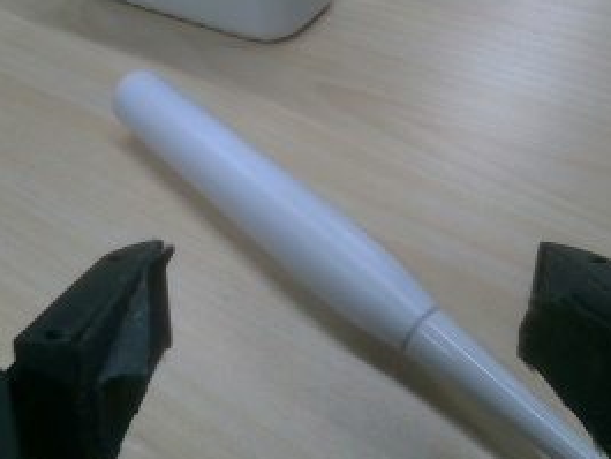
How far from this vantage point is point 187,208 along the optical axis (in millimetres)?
187

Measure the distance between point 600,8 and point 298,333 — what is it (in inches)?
9.71

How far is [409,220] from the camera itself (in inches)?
7.12

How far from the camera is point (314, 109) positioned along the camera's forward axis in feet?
0.725

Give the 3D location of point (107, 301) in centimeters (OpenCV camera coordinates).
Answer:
(-2.9, 1.0, 7.2)

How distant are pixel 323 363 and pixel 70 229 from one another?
0.106m

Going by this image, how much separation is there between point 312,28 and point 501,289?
0.557 ft

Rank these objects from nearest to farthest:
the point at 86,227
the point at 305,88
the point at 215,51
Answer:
1. the point at 86,227
2. the point at 305,88
3. the point at 215,51

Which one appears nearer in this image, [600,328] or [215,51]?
[600,328]

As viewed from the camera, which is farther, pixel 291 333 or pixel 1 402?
pixel 291 333

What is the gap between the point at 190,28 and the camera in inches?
10.41

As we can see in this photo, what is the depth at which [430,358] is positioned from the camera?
0.135 meters

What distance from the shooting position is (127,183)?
0.643ft

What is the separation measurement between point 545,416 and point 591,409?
5.0 cm

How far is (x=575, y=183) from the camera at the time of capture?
19.0cm

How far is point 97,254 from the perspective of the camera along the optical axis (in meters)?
0.174

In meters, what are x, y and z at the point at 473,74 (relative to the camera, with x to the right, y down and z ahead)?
(0.078, -0.072, 0.234)

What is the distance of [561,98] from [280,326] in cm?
16.3

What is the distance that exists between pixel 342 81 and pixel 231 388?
0.150 m

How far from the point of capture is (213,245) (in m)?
0.176

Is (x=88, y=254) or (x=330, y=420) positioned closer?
(x=330, y=420)

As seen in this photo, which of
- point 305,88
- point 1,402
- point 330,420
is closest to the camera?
point 1,402

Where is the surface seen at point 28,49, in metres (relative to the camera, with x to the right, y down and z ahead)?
(-0.143, -0.093, 0.258)
